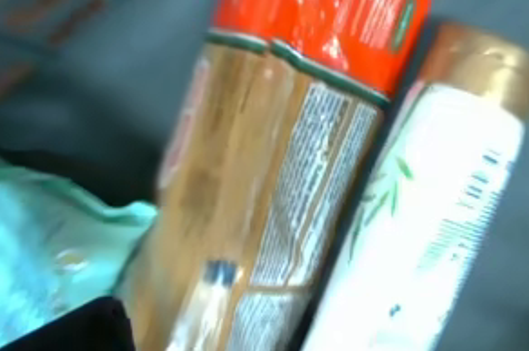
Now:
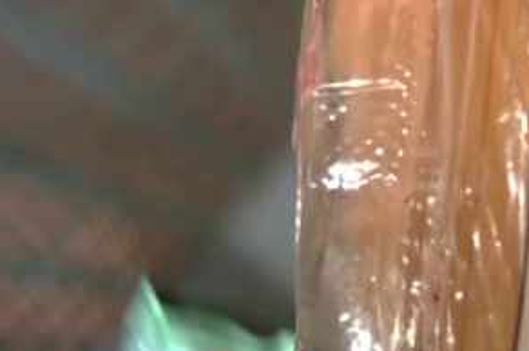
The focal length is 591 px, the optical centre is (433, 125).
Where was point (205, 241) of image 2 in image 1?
[44, 61]
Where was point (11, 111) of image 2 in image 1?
out of view
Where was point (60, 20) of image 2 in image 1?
out of view
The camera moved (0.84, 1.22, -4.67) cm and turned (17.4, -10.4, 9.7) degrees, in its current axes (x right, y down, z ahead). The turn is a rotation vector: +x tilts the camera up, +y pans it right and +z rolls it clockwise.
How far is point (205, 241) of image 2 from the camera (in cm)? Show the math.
Same point in image 1: (44, 61)
Lens distortion: small
Corrected for the turn = (44, 61) rotated by (-17.4, 10.4, -9.7) degrees = (184, 293)
Parallax in y = 293 - 241 = 52 px
Pixels from centre = 293 - 125 = 168 px
Depth = (focal length * move down - pixels from centre * move ahead) / parallax = (591 * 1.22 - 168 * (-4.67)) / 52 = (721.02 - (-784.56)) / 52 = 1505.58 / 52 = 29.0 cm
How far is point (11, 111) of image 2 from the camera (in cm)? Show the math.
Same point in image 1: out of view, so can't triangulate
Depth by eye: about 16.8 cm
